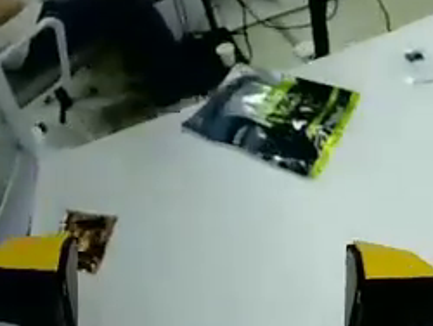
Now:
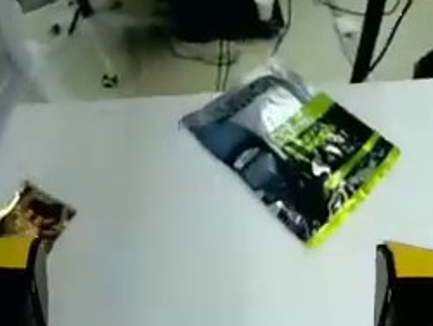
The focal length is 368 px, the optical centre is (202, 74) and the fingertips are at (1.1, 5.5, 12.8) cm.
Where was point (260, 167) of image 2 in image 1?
[253, 137]
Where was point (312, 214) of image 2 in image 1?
[305, 155]
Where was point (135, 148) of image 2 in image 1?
[152, 156]
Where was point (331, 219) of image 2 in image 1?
[321, 154]
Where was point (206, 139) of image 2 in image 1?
[207, 132]
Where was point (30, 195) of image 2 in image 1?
[74, 218]
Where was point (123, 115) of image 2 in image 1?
[135, 136]
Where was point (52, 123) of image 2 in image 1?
[78, 160]
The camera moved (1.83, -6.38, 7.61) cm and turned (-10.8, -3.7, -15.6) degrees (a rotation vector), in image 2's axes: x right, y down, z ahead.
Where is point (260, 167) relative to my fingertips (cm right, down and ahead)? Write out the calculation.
In image 1: (253, 137)
Lens distortion: small
Without the rotation = (253, 137) rotated by (10.8, 3.7, 15.6) degrees = (267, 83)
Disparity in y = 83 − 167 = -84 px
Pixels from centre = 83 − 74 = 9 px
Depth = (focal length × move down − pixels from centre × move ahead) ÷ disparity = (368 × (-6.38) − 9 × 7.61) ÷ (-84) = (-2347.84 − 68.49) ÷ (-84) = -2416.33 ÷ (-84) = 28.8 cm
Right of the camera ≈ 4.7 cm
Down from the camera ≈ 7.4 cm
From the fingertips = (right, down, depth) − fingertips = (4.7, 7.4, 28.8) − (1.1, 5.5, 12.8) = (3.6, 1.9, 16.0) cm
Would closing now pinch that exact spot? no
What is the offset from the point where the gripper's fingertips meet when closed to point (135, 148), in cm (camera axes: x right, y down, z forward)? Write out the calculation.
In image 1: (152, 156)
Lens distortion: small
Without the rotation = (152, 156) rotated by (10.8, 3.7, 15.6) degrees = (166, 73)
Disparity in y = 73 − 148 = -75 px
Pixels from centre = 73 − 74 = -1 px
Depth = (focal length × move down − pixels from centre × move ahead) ÷ disparity = (368 × (-6.38) − (-1) × 7.61) ÷ (-75) = (-2347.84 − (-7.61)) ÷ (-75) = -2340.23 ÷ (-75) = 31.2 cm
Right of the camera ≈ -5.8 cm
Down from the camera ≈ 6.4 cm
From the fingertips = (right, down, depth) − fingertips = (-5.8, 6.4, 31.2) − (1.1, 5.5, 12.8) = (-6.9, 0.9, 18.4) cm
Would closing now pinch that exact spot? no
